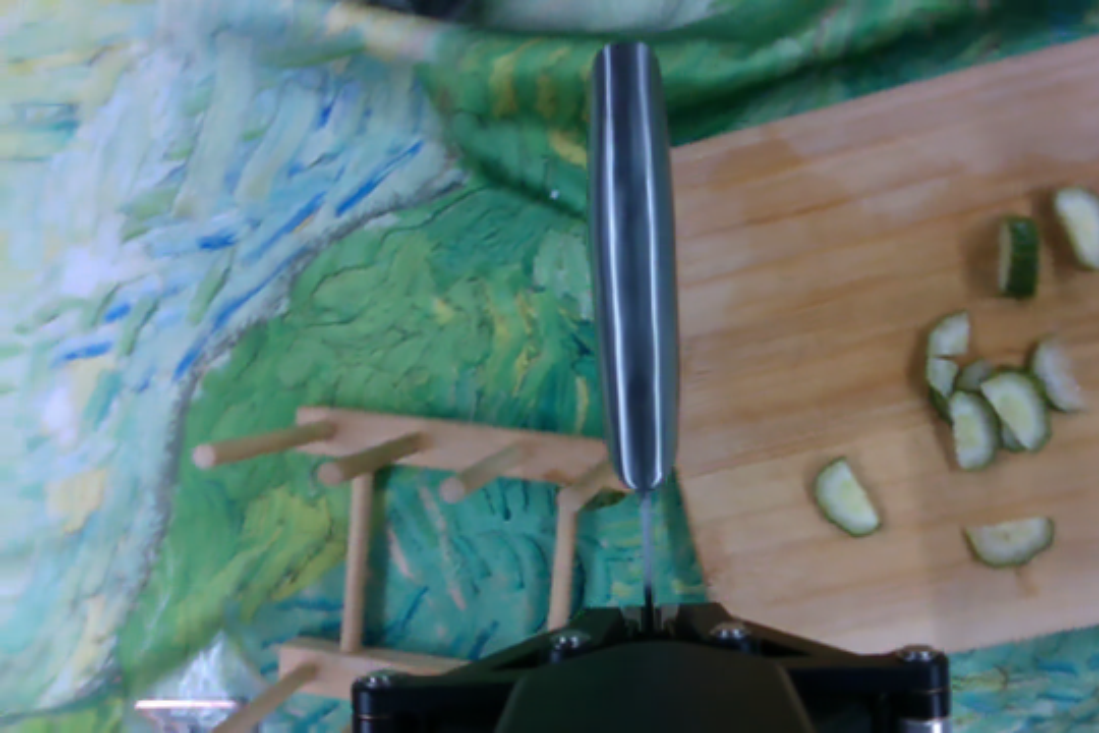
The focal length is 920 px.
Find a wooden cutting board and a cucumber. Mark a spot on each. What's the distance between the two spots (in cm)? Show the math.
Wooden cutting board: at (843, 202), depth: about 38.9 cm
Cucumber: at (843, 499), depth: about 39.4 cm
Offset in the image plane: about 12.6 cm
Depth offset = 39.4 - 38.9 = 0.5 cm
Straight-line distance = sqrt(offset in the image plane^2 + depth offset^2) = sqrt(12.6^2 + 0.5^2) = 12.6 cm
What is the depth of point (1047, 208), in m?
0.378
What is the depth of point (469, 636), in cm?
44.3
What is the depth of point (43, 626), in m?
0.477
